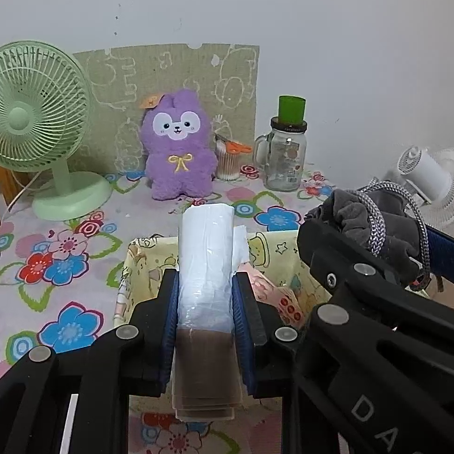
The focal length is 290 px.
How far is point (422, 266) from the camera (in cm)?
10.4
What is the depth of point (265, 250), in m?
0.302
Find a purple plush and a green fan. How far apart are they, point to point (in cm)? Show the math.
Purple plush: at (175, 133), depth ≈ 52.2 cm
Green fan: at (27, 106), depth ≈ 33.3 cm
Gap across the image ≈ 19.5 cm
Depth gap = 52.2 - 33.3 = 18.9 cm
Straight-line distance = √(gap across the image² + depth gap²) = √(19.5² + 18.9²) = 27.2 cm
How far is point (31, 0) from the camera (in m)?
0.409
